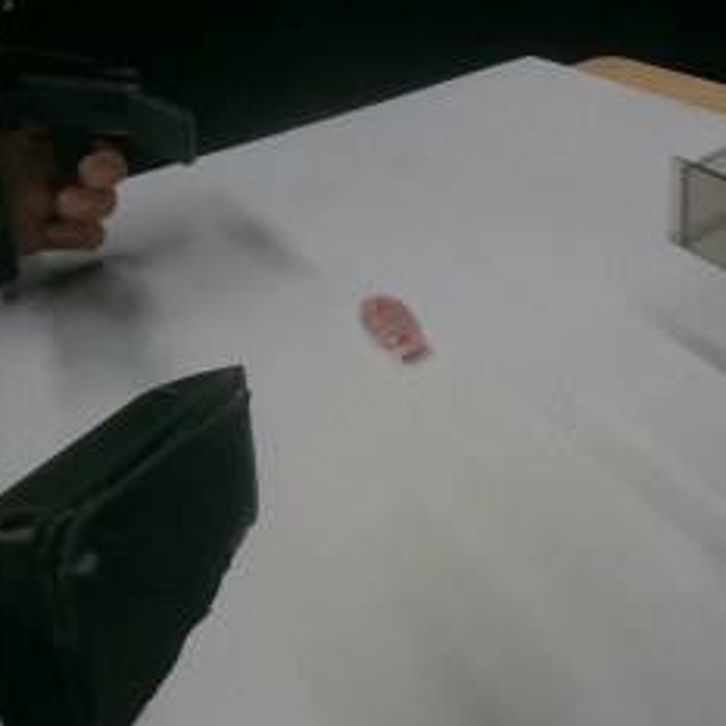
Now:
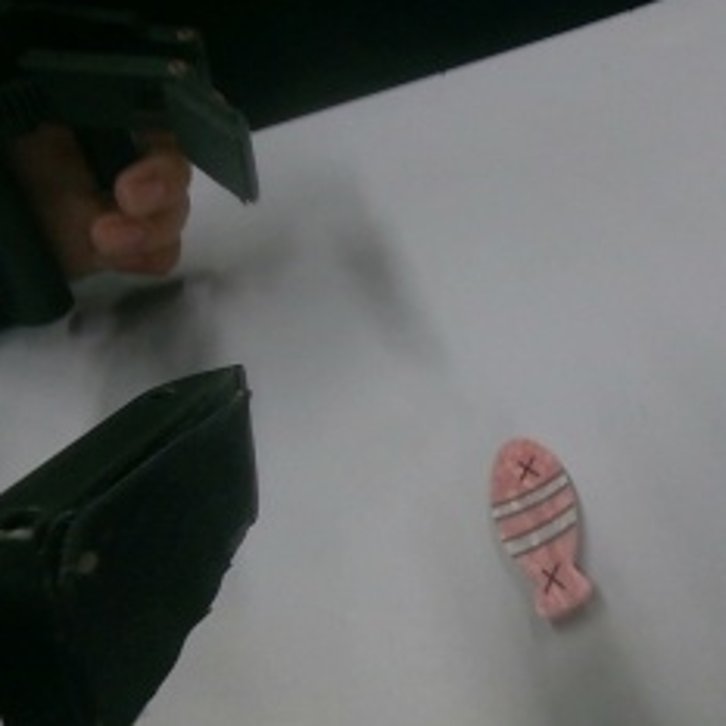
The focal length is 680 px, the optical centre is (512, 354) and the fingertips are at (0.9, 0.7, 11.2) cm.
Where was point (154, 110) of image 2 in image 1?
[112, 114]
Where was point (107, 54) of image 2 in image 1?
[79, 75]
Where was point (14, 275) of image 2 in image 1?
out of view
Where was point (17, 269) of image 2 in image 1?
out of view
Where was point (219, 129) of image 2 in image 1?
[172, 116]
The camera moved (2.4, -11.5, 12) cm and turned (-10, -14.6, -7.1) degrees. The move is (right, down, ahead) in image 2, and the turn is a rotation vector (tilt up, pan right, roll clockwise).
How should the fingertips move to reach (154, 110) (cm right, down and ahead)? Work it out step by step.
Same point in image 1: (112, 114)
Lens distortion: small
Without the rotation = (112, 114) rotated by (10, 14.6, 7.1) degrees = (334, -33)
Disparity in x = 334 − 154 = 180 px
Pixels from centre = 334 − 512 = -178 px
Depth = (focal length × move right − pixels from centre × move ahead) ÷ disparity = (680 × 2.4 − (-178) × 12) ÷ 180 = (1632 − (-2136)) ÷ 180 = 3768 ÷ 180 = 20.9 cm
Right of the camera = (x − centre x) × depth ÷ focal length = (154 − 512) × 20.9 ÷ 680 = -11.0 cm
Down from the camera = (y − centre y) × depth ÷ focal length = (110 − 354) × 20.9 ÷ 680 = -7.5 cm
Offset = (right, down, depth) − fingertips = (-11.0, -7.5, 20.9) − (0.9, 0.7, 11.2) = (-11.9, -8.2, 9.7) cm
Between the fingers? no
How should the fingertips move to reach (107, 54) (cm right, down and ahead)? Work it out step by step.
Same point in image 1: (79, 75)
Lens distortion: small
Without the rotation = (79, 75) rotated by (10, 14.6, 7.1) degrees = (307, -75)
Disparity in x = 307 − 107 = 200 px
Pixels from centre = 307 − 512 = -205 px
Depth = (focal length × move right − pixels from centre × move ahead) ÷ disparity = (680 × 2.4 − (-205) × 12) ÷ 200 = (1632 − (-2460)) ÷ 200 = 4092 ÷ 200 = 20.5 cm
Right of the camera ≈ -12.4 cm
Down from the camera ≈ -9.1 cm
Offset = (right, down, depth) − fingertips = (-12.4, -9.1, 20.5) − (0.9, 0.7, 11.2) = (-13.3, -9.8, 9.3) cm
Between the fingers? no
